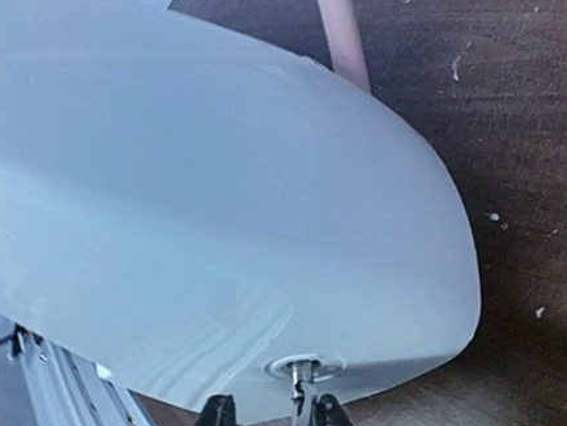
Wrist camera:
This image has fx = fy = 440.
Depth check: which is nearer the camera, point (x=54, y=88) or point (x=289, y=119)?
Point (x=54, y=88) is the nearer one.
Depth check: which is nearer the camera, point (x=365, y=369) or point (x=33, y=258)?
Point (x=33, y=258) is the nearer one.
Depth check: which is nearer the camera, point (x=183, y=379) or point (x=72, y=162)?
Point (x=72, y=162) is the nearer one.
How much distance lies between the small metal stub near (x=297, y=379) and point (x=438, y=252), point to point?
Close to 4.2 centimetres.
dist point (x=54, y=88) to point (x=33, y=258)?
3.1 centimetres or so.
